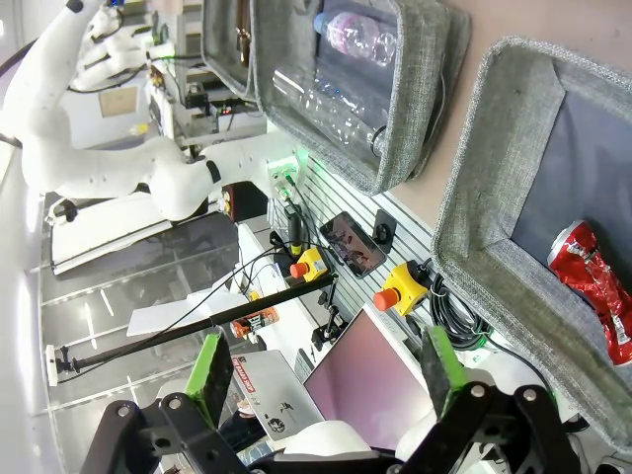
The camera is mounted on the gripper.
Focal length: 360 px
Of the surface at column 127, row 373 and the surface at column 341, row 431, the camera is farther from the surface at column 127, row 373.
Along the camera's viewing axis, the surface at column 555, row 188 is 0.271 metres out.
Judging by eye, the surface at column 350, row 226 is 0.720 metres from the camera.
Between the surface at column 127, row 373 and the surface at column 555, row 188, the distance is 3.169 metres.
From where the picture was taken, the surface at column 495, row 189 is about 0.321 metres away.
Out of the surface at column 616, row 126 and the surface at column 569, row 362, the one further from the camera is the surface at column 569, row 362.
